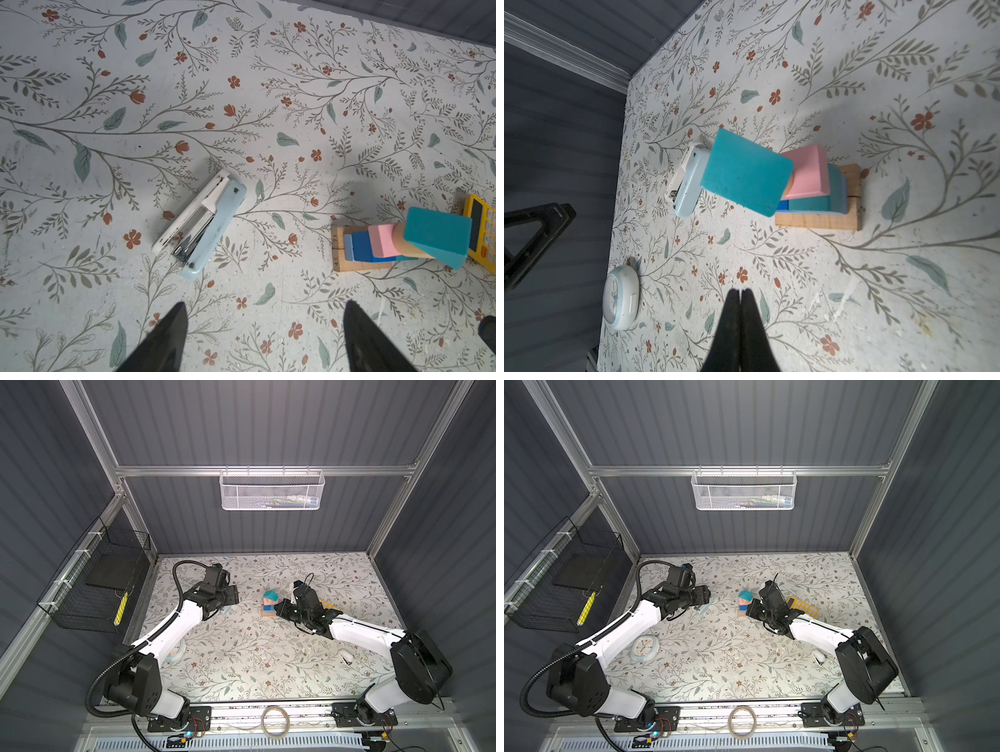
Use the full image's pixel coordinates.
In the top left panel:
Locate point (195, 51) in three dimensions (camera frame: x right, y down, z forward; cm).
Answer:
(-6.7, -16.3, 29.7)

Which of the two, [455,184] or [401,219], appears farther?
[455,184]

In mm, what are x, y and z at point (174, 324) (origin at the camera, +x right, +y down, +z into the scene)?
(-26, 47, 83)

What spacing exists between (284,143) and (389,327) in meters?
0.254

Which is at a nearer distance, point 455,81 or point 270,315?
point 270,315

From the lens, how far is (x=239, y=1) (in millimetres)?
327

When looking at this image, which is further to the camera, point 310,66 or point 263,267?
point 310,66

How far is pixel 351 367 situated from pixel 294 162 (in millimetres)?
227

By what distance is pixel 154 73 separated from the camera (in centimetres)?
28.0

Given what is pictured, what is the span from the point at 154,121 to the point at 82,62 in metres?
0.100

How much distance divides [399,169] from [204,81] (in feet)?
0.984

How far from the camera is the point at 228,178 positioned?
0.242 metres

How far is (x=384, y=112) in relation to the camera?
0.336 metres

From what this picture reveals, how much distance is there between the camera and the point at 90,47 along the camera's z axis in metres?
0.273

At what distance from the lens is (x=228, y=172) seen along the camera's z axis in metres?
0.242

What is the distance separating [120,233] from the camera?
0.775ft

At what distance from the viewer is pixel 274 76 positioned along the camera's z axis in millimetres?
312
